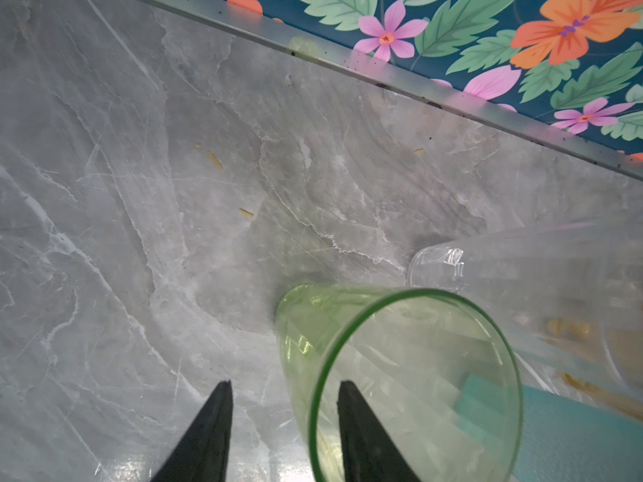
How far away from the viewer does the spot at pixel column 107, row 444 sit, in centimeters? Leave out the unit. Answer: 17.6
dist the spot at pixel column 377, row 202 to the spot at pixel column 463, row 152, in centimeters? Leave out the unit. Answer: 10.8
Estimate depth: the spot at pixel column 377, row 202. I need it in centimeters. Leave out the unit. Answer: 25.6
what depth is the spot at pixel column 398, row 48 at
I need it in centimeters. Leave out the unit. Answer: 27.2
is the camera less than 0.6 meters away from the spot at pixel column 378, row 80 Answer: Yes.
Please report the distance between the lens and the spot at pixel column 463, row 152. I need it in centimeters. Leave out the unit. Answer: 29.0
